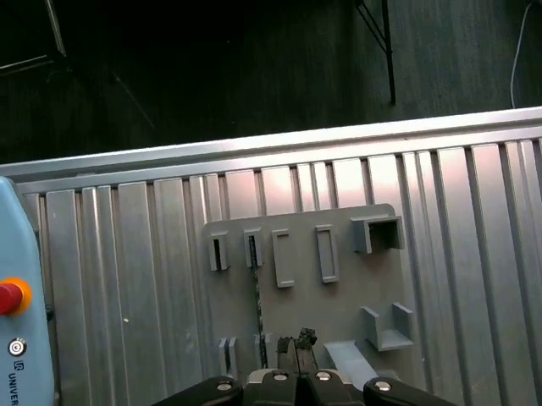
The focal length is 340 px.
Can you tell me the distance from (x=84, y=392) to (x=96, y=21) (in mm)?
1308

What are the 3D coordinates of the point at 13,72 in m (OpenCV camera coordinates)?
(-0.855, -0.453, 1.109)

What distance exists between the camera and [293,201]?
370 millimetres

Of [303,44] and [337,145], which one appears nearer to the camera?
[337,145]

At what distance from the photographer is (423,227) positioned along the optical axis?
37.1 cm

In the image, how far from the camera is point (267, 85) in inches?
48.06

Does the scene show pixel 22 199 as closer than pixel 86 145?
Yes

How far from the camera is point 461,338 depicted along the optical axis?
0.366m

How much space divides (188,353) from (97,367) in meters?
0.099

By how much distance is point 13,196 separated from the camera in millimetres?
336

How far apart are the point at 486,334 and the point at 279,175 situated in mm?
288

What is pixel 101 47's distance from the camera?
1215 mm

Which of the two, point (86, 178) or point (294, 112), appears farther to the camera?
point (294, 112)

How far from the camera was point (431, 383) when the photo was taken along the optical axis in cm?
36.3

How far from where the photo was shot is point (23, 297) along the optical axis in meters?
0.324

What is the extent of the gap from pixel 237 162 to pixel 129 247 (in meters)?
0.149

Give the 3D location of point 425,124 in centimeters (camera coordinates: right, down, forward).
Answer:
(17.6, -9.3, 37.6)

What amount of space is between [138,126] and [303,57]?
0.652 metres

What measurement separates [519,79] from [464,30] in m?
0.277

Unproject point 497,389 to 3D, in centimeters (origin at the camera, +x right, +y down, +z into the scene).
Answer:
(24.9, 19.9, 36.3)

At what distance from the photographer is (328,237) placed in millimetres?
353
